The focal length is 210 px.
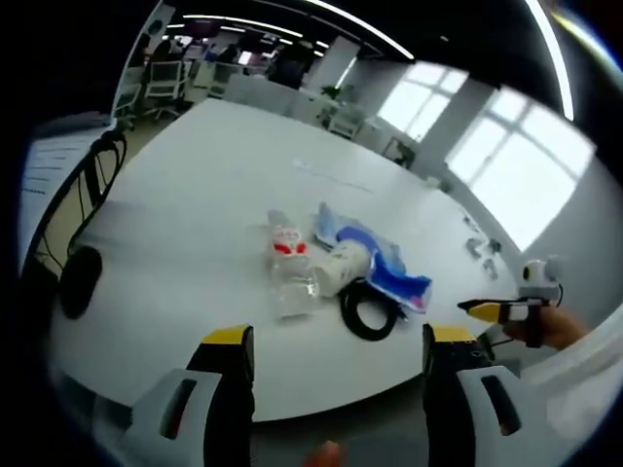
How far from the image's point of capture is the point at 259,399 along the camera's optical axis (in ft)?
0.543

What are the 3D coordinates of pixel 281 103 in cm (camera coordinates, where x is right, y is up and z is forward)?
(-29.8, 79.4, 98.6)

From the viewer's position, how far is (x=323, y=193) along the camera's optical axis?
1.768ft

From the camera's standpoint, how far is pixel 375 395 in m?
0.226

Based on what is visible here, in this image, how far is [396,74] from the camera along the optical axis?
3461 millimetres

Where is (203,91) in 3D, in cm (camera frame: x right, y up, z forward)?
(-268.5, 308.2, 282.3)

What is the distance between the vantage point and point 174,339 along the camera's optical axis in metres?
0.161

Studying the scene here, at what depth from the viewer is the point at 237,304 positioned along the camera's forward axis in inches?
9.27

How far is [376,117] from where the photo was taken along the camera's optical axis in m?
3.960

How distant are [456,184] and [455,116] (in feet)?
3.796

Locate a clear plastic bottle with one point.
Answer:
[288,263]

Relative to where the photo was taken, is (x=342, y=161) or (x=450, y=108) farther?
(x=450, y=108)

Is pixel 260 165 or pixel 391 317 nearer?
pixel 391 317

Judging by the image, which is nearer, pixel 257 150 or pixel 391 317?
pixel 391 317

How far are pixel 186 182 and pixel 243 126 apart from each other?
0.422m

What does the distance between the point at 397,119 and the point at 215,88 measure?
329.5 centimetres

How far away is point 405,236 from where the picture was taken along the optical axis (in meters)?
0.597

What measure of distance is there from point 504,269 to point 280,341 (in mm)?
1728

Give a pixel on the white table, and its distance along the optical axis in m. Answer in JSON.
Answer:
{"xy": [195, 196], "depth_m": 0.313}

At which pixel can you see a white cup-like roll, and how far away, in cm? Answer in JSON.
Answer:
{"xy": [340, 268], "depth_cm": 29.0}
